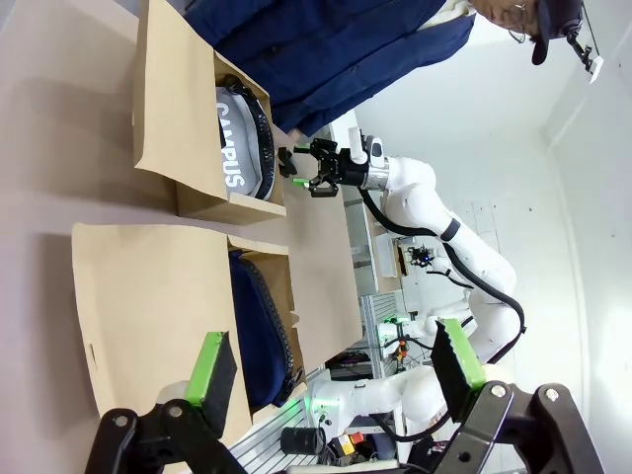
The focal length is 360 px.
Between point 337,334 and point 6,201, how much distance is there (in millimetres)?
884

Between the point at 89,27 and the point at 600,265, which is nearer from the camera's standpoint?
the point at 89,27

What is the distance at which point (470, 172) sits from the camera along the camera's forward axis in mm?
3349

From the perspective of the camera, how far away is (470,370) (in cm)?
10.5

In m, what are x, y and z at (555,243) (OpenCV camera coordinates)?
(2.286, 0.011, 2.893)

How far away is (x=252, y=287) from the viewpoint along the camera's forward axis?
47.2 centimetres

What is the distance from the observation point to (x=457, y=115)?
289.8cm

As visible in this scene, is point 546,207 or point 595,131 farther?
point 546,207

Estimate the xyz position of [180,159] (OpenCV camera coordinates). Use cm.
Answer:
(-13.6, -8.3, 33.6)

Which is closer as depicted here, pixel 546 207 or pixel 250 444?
pixel 250 444

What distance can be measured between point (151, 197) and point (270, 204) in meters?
0.186

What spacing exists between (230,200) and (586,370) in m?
3.570

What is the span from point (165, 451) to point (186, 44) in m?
0.433

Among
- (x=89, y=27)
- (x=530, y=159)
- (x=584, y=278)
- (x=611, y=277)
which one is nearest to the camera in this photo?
(x=89, y=27)

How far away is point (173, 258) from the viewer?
1.140 feet

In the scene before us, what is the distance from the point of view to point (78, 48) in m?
0.324

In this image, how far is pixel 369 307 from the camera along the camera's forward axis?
2297 mm

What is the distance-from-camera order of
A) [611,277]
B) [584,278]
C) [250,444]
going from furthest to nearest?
[584,278]
[611,277]
[250,444]

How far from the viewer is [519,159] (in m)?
3.159

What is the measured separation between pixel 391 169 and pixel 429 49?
1.003 ft

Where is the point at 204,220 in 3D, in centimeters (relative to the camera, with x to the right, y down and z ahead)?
(-17.1, -3.3, 53.4)

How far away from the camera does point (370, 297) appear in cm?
232.6

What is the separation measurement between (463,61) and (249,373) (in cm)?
264.0
